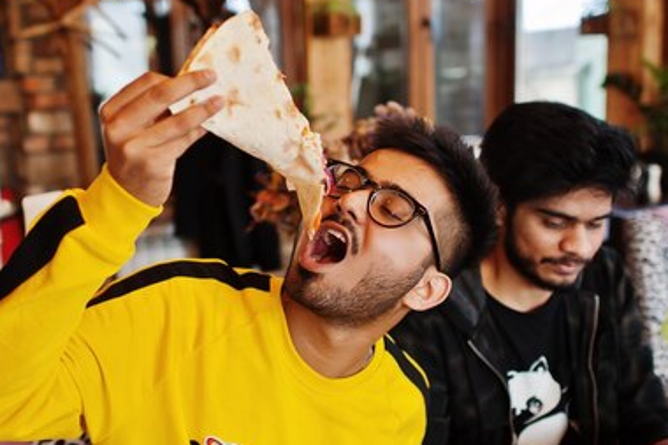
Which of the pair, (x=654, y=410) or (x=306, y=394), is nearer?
(x=306, y=394)

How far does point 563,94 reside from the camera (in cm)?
530

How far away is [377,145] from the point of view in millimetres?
1379

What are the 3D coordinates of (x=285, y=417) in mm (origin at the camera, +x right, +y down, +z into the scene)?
(-76, 303, 1156)

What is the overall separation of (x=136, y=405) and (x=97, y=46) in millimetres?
3748

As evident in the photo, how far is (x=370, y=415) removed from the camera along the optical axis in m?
1.24

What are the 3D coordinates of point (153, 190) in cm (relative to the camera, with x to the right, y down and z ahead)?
(-22, -4, 87)

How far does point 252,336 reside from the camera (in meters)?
1.19

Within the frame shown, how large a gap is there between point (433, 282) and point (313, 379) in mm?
275

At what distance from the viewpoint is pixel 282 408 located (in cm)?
116

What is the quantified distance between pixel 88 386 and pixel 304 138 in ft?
1.58

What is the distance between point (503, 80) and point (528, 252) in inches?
160

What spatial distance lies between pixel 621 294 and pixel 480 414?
52cm

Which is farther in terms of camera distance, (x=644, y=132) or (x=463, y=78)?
(x=463, y=78)

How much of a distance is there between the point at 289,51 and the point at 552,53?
186 centimetres

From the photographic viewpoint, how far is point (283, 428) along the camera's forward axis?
1155 millimetres

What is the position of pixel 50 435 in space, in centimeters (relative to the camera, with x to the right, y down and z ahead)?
(-40, 30, 104)

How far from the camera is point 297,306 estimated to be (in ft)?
3.99

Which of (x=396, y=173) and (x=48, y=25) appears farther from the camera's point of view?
(x=48, y=25)

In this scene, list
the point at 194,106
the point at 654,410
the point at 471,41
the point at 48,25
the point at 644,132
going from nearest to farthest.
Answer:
the point at 194,106
the point at 654,410
the point at 48,25
the point at 644,132
the point at 471,41

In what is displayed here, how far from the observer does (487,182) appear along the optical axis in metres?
1.35

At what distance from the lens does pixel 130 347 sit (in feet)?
3.65

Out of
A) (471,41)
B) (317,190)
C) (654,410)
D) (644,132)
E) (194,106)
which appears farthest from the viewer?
(471,41)
